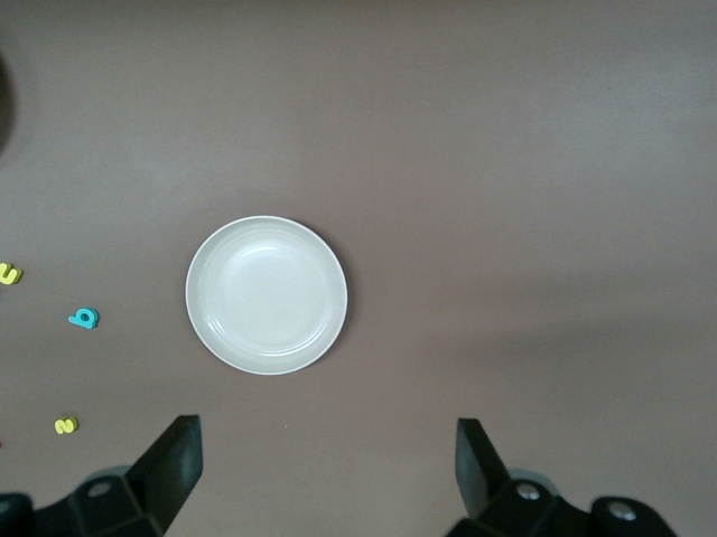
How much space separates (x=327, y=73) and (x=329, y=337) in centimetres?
31.7

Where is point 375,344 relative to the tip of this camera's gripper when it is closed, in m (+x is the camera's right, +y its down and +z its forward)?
(0.030, 0.035, 0.393)

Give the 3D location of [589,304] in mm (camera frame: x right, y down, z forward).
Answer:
(288, 44, 543)

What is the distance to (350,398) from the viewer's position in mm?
570

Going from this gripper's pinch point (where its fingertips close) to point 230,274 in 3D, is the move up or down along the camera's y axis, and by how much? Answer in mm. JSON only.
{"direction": "up", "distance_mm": 54}

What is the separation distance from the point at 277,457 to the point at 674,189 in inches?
23.98

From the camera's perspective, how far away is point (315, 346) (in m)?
0.547

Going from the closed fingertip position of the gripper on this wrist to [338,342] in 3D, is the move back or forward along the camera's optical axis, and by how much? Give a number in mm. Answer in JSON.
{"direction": "forward", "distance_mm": 394}

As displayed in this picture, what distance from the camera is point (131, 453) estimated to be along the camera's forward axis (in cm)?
58.8

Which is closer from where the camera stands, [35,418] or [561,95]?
[561,95]

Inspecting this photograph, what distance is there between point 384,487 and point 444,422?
123mm

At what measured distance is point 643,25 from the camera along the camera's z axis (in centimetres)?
49.3

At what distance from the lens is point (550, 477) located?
0.576m

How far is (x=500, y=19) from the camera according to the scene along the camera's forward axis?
19.52 inches

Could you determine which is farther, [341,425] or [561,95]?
[341,425]

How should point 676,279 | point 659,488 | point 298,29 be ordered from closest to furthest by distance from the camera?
point 298,29 → point 676,279 → point 659,488

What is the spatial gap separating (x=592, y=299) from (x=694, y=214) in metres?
0.157

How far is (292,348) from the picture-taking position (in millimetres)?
555

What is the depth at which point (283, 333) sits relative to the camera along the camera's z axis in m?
0.554

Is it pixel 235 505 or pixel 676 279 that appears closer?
pixel 676 279

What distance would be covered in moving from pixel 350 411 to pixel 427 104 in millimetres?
398

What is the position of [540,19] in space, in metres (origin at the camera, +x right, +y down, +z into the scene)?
(0.207, -0.289, 0.495)

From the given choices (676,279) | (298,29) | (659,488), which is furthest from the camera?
(659,488)

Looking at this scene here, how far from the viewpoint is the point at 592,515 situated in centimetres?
9.8

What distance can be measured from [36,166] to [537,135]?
2.015 ft

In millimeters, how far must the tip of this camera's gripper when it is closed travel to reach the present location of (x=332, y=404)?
425

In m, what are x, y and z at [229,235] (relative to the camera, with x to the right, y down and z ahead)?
(-0.161, -0.042, 0.528)
